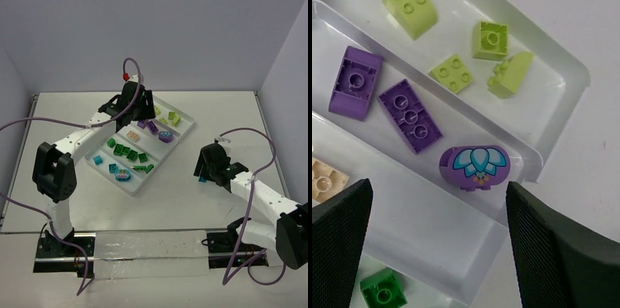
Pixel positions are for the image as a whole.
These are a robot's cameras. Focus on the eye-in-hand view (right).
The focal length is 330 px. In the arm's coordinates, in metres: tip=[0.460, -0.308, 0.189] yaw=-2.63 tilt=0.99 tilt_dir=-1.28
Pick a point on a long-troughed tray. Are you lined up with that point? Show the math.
Long-troughed tray: pixel (564, 125)
Spot straight below the gripper: (390, 178)
Offset right in the image ~ 0.170 m
Offset up in the image ~ 0.055 m
Image right, in the arm's axes = (cos(yaw), sin(yaw)) = (cos(-2.63), sin(-2.63)) = (-0.872, -0.490)
Image up, in the arm's axes = (-sin(yaw), cos(yaw)) = (0.490, -0.872)
Move = offset right * image right + offset up * image up = 0.170 * (-0.872, -0.490) + 0.055 * (0.490, -0.872) = (-0.121, -0.131) m
Goal = tip + move = (0.460, -0.308) + (-0.121, -0.131) = (0.339, -0.439) m
Length of the move = sqrt((-0.121)**2 + (-0.131)**2) = 0.178 m
Lined up (within 0.02 m)? 0.178 >= 0.02, so no
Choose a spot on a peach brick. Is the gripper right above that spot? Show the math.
Peach brick: pixel (313, 178)
Spot straight below the gripper: (390, 178)
Offset right in the image ~ -0.067 m
Offset up in the image ~ 0.000 m
Image right, in the arm's axes = (cos(yaw), sin(yaw)) = (cos(-2.63), sin(-2.63)) = (-0.872, -0.490)
Image up, in the arm's axes = (-sin(yaw), cos(yaw)) = (0.490, -0.872)
Move = offset right * image right + offset up * image up = -0.067 * (-0.872, -0.490) + 0.000 * (0.490, -0.872) = (0.058, 0.033) m
Goal = tip + move = (0.460, -0.308) + (0.058, 0.033) = (0.518, -0.275) m
Length of the move = sqrt(0.058**2 + 0.033**2) = 0.067 m
Lined up (within 0.02 m)? 0.067 >= 0.02, so no
